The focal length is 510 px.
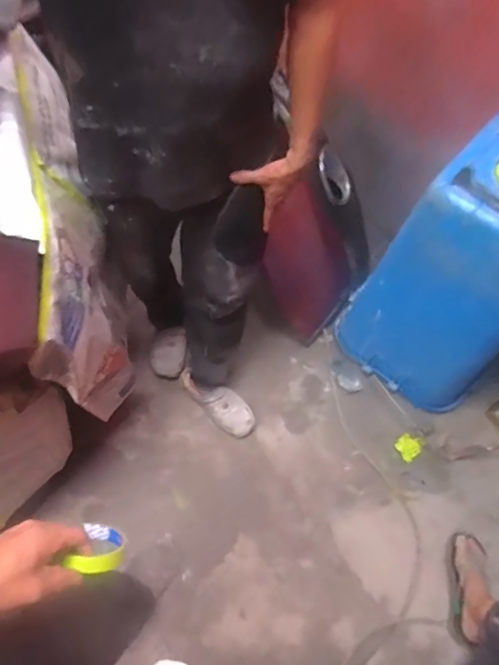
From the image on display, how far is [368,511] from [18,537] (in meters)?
1.136

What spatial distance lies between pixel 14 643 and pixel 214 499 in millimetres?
863

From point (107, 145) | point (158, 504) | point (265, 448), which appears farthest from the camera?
point (265, 448)

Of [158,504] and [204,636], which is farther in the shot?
[158,504]

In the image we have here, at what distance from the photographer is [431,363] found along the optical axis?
1534 millimetres

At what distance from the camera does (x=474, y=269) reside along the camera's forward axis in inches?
51.84

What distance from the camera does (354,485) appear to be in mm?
1444

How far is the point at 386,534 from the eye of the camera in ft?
4.449

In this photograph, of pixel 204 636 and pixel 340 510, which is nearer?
pixel 204 636

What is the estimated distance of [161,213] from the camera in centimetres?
103.2

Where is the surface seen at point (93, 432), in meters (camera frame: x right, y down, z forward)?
(-0.425, 0.280, 1.324)

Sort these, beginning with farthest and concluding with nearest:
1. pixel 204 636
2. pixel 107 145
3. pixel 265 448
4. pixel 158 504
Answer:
1. pixel 265 448
2. pixel 158 504
3. pixel 204 636
4. pixel 107 145

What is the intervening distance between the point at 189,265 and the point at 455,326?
72.6 cm

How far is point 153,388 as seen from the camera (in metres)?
1.465

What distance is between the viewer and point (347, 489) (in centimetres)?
143.0

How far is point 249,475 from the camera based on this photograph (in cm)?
140.9

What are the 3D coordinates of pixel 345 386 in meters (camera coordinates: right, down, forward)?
(0.276, 0.180, 1.603)

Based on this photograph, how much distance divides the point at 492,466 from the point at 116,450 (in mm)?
1074

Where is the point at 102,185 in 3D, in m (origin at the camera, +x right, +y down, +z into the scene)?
(-0.272, -0.257, 0.940)

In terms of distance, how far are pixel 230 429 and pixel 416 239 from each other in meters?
0.659

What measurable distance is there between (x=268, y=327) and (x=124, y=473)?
63.4 cm

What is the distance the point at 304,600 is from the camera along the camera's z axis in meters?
1.222
